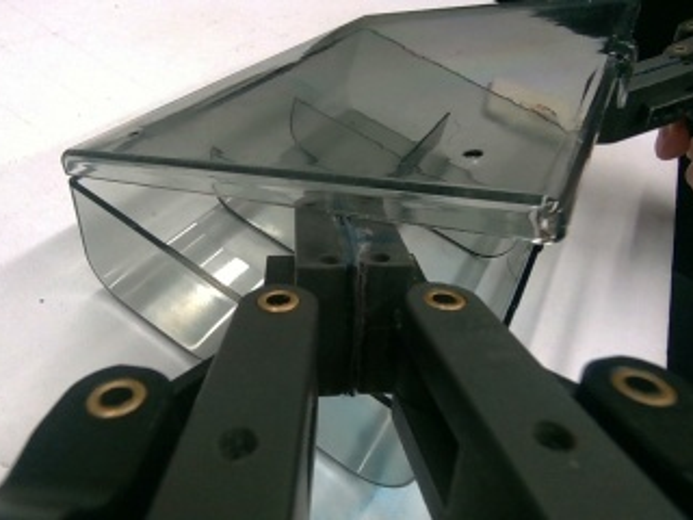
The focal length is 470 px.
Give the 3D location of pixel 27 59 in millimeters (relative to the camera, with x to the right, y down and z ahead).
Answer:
(-163, -102, 226)

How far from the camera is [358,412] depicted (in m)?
0.155

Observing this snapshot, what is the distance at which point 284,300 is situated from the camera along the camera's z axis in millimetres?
75

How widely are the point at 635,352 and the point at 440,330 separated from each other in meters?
0.187

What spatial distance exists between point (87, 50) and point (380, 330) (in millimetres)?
255

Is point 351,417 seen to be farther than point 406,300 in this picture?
Yes

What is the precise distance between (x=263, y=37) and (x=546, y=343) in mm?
253

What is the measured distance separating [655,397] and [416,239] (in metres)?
0.159

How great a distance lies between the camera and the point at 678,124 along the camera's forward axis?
22.6 centimetres

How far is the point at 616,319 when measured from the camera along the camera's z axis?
22.6cm

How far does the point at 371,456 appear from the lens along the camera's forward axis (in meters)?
0.147

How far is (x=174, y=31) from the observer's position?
284 mm

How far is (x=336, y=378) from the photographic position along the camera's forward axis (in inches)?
3.19

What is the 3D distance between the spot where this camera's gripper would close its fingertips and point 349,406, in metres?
0.071

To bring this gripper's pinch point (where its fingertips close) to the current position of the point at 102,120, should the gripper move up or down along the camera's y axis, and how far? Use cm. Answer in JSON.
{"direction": "up", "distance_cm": 6.1}

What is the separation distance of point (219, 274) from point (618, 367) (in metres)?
0.138

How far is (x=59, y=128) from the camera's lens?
0.659ft

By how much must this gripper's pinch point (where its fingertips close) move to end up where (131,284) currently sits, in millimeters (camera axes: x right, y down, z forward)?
(-68, 13, 43)

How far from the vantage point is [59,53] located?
0.237 m

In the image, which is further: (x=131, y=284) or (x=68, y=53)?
(x=68, y=53)

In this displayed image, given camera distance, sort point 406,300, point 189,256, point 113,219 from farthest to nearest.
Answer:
point 189,256 → point 113,219 → point 406,300

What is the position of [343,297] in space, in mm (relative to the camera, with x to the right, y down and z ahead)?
(-1, 7, 82)

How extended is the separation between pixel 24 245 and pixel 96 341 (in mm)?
48

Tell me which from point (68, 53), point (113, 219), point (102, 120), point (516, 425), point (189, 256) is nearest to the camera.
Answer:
point (516, 425)

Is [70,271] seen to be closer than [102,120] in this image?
Yes

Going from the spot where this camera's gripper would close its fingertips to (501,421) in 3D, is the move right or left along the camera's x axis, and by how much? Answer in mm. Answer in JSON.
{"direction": "right", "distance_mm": 21}

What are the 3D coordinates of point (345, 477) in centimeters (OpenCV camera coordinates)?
(-0.1, 6.5, 14.0)
